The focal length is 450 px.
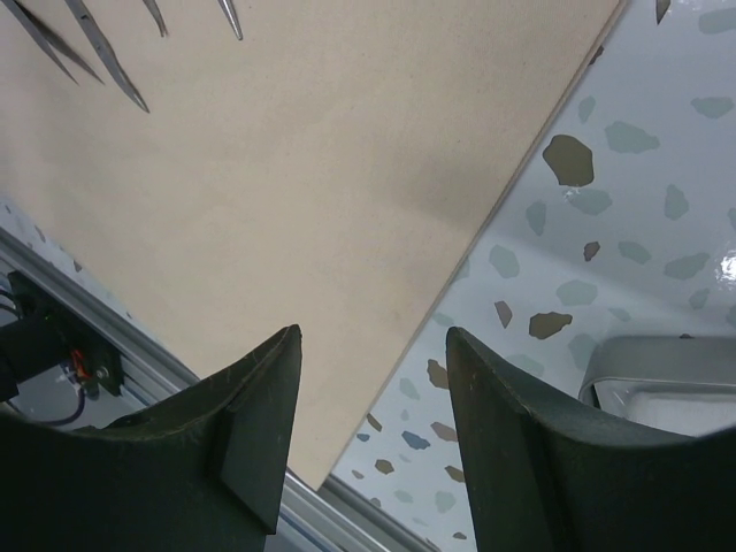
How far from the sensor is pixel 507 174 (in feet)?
0.581

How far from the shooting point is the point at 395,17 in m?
0.176

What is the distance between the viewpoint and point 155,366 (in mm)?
435

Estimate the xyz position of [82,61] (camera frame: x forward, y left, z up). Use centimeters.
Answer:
(29.8, 19.7, 14.8)

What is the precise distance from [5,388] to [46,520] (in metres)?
0.528

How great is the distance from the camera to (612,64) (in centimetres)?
14.7

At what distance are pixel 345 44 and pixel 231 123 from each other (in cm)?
8.7

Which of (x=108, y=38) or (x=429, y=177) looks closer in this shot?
(x=429, y=177)

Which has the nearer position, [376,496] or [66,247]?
[376,496]

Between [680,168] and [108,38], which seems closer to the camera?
[680,168]

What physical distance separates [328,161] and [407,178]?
4.4 centimetres

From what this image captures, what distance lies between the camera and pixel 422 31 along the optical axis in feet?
0.566

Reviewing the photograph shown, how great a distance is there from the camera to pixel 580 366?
0.197 meters

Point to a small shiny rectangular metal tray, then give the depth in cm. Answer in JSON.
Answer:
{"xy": [644, 354], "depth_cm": 16.6}

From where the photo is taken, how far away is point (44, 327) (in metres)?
0.476

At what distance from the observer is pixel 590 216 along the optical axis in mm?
170

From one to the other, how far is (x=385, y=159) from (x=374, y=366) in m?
0.120

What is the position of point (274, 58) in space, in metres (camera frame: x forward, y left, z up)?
(0.214, 0.049, 0.107)
